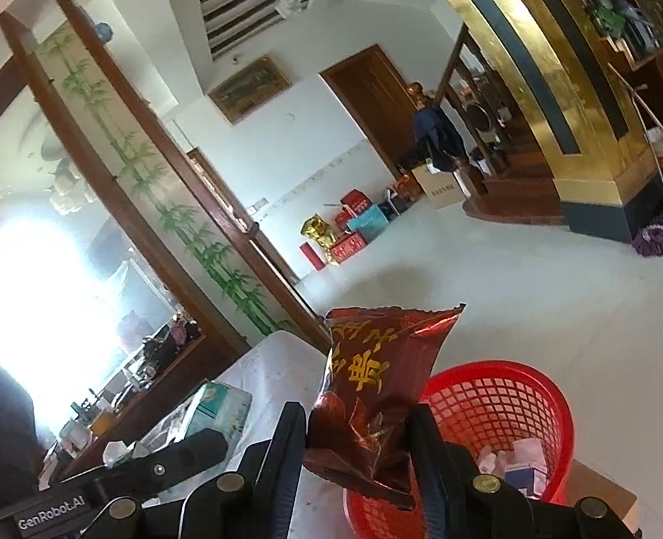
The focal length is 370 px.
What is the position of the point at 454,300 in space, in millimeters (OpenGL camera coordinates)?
(719, -171, -2064)

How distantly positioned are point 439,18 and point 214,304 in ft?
17.98

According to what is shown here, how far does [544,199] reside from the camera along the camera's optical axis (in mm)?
2088

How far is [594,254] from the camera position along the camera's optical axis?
1512mm

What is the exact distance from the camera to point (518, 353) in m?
1.37

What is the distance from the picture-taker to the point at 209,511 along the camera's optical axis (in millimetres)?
60

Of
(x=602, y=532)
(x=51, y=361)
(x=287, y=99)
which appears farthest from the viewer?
(x=287, y=99)

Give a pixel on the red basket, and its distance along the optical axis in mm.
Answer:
[504, 406], 318 mm

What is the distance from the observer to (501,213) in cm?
249.3

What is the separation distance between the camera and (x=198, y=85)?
377.2cm

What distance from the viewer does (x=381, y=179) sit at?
4.76 metres

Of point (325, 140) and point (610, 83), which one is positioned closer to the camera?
point (610, 83)

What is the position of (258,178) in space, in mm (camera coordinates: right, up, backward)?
(-924, 1153, -4484)

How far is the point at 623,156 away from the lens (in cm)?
126.8

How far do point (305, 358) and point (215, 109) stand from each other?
4357 mm

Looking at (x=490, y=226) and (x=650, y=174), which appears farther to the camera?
(x=490, y=226)

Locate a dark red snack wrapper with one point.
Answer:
[381,382]

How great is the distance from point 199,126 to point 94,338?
3.49m

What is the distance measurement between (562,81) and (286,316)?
5.012ft

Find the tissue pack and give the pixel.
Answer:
[223,410]
